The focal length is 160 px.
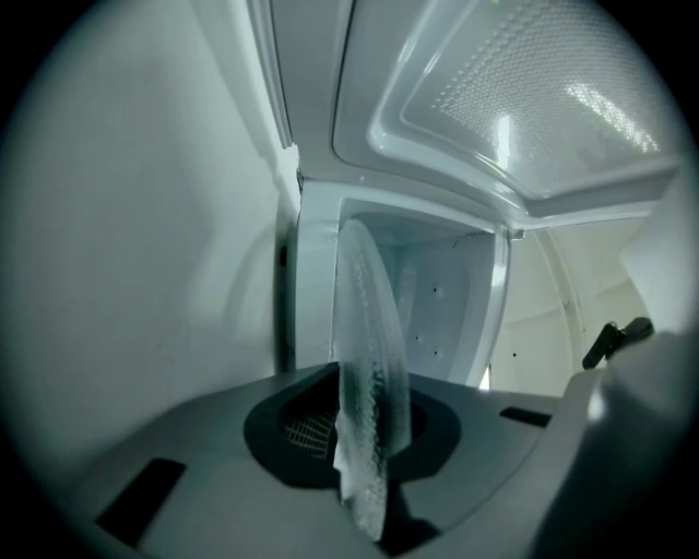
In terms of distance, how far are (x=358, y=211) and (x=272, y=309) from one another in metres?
0.113

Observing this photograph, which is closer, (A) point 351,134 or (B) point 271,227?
(A) point 351,134

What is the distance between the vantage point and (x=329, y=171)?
0.303 ft

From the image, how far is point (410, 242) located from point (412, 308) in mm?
145

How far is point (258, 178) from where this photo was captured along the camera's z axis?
3.15 inches

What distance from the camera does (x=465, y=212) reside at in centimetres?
12.9

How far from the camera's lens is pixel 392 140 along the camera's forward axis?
0.222 ft

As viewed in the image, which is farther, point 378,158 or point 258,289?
point 258,289

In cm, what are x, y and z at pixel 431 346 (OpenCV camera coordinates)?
(15.4, 12.5, 27.3)

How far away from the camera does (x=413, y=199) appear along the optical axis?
0.119 m

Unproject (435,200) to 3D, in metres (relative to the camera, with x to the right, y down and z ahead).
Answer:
(0.070, -0.065, 0.117)

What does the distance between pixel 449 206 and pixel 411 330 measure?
289 millimetres

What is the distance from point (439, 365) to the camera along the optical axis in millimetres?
239

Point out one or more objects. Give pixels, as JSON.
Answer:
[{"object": "clear glass turntable plate", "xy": [370, 360]}]

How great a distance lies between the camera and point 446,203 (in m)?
0.119

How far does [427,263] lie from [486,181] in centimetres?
22.2

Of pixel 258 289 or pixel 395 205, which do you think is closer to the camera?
pixel 258 289

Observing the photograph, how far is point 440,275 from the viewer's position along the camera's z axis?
259 millimetres
